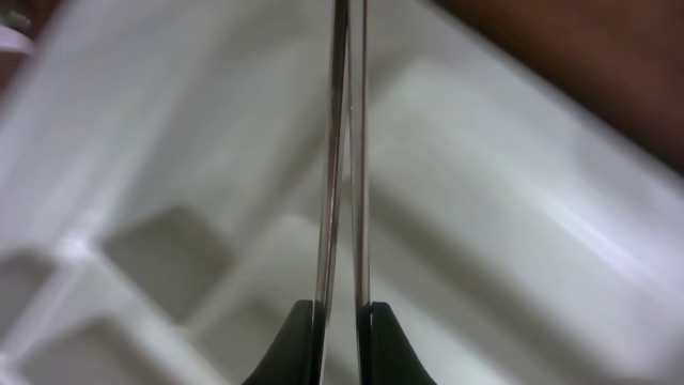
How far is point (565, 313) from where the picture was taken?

The depth is 20.2 centimetres.

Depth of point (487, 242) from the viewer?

20.7 centimetres or so.

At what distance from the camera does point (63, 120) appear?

It's about 23.3 centimetres away.

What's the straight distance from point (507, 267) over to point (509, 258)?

Straight line: 0.6 centimetres.

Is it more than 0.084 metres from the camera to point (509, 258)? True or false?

True.

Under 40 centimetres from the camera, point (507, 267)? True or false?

True.

